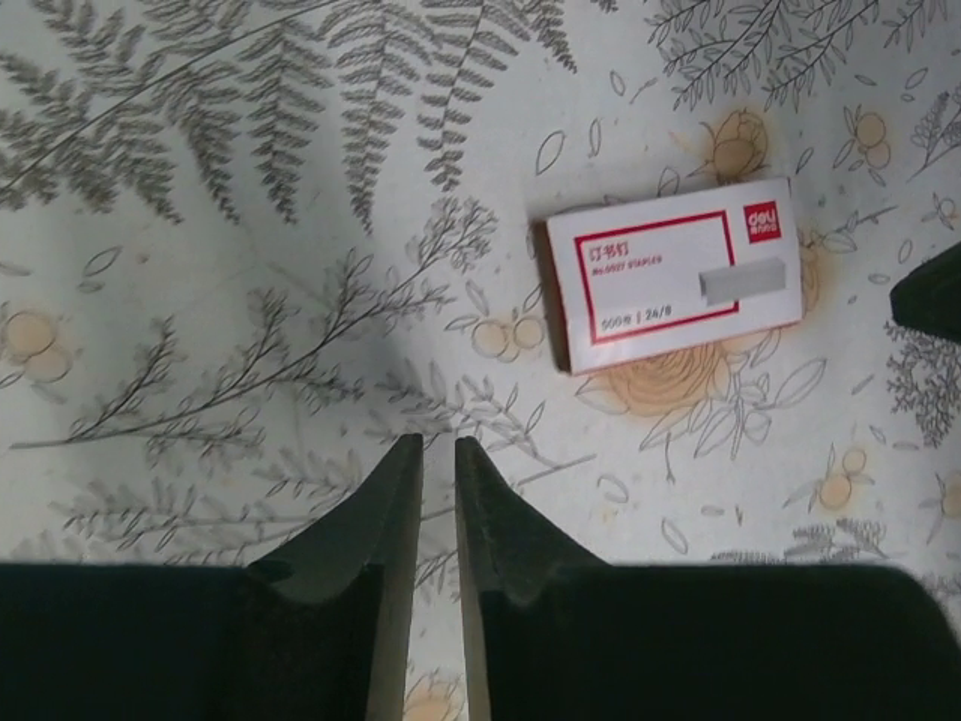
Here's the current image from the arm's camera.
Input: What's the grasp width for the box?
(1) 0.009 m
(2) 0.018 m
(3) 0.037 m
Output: 3
